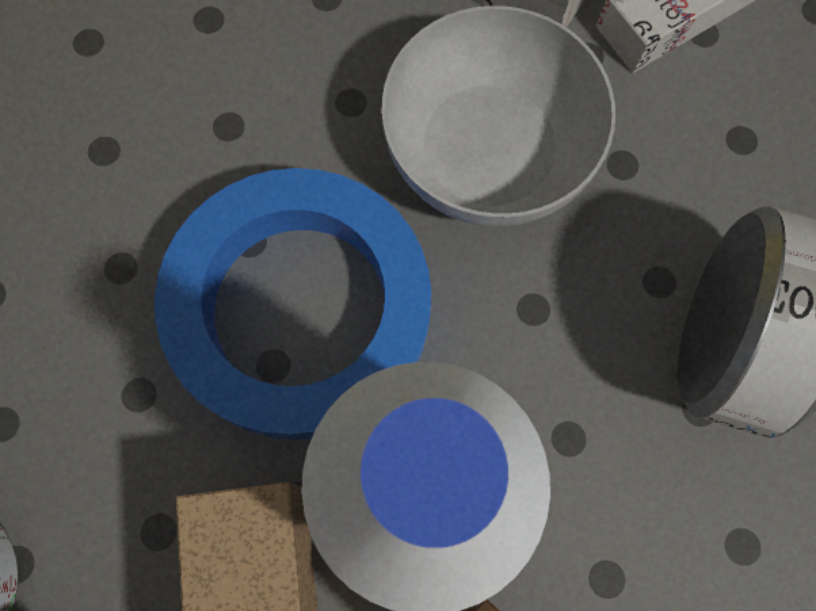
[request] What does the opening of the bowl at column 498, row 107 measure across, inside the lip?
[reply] ~95 millimeters
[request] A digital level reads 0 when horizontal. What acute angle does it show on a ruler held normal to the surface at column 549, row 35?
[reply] ~7 deg
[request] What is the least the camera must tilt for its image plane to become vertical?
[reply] ~75 deg
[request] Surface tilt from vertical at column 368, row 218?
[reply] ~90 deg
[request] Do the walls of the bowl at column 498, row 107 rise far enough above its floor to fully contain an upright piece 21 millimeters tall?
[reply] yes
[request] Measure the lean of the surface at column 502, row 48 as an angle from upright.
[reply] ~32 deg
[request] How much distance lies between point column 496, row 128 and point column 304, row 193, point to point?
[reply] ~96 millimeters
